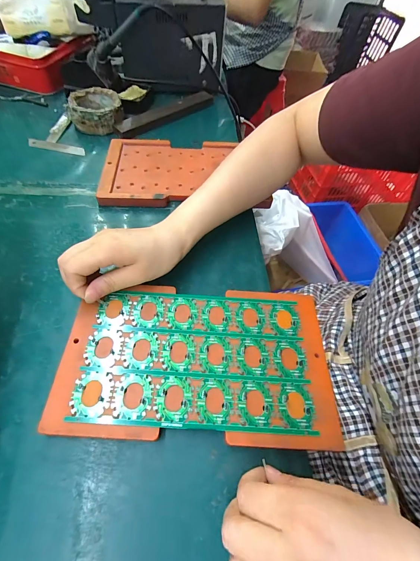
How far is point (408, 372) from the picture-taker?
19.8 cm

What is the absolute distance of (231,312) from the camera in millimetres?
277

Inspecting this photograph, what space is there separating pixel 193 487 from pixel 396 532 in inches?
5.12

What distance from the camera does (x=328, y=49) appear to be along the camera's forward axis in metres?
2.106

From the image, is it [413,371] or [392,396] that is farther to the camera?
[392,396]

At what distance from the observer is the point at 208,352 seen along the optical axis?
9.95 inches

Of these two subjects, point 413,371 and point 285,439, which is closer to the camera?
point 413,371

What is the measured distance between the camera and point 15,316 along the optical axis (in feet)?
0.890

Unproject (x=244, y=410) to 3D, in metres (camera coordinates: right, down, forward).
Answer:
(0.028, 0.108, 0.228)

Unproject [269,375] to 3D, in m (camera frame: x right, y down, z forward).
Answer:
(0.053, 0.085, 0.246)

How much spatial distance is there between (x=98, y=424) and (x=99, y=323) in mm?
87

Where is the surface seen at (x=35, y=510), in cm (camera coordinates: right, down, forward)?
(-12.6, 16.6, 19.5)

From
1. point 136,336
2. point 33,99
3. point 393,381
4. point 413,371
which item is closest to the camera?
point 413,371

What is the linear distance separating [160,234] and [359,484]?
30.0 centimetres

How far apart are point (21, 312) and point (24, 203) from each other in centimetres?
16.8

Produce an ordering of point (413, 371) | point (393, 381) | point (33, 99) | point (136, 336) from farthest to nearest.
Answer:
point (33, 99) > point (136, 336) > point (393, 381) > point (413, 371)

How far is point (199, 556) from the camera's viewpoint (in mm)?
190

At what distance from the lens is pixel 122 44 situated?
1.492 ft

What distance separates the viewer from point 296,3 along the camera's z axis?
0.998 meters

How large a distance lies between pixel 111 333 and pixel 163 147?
1.024 feet

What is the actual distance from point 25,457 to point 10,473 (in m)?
0.013

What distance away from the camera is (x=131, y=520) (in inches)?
7.77

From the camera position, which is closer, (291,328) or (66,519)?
(66,519)
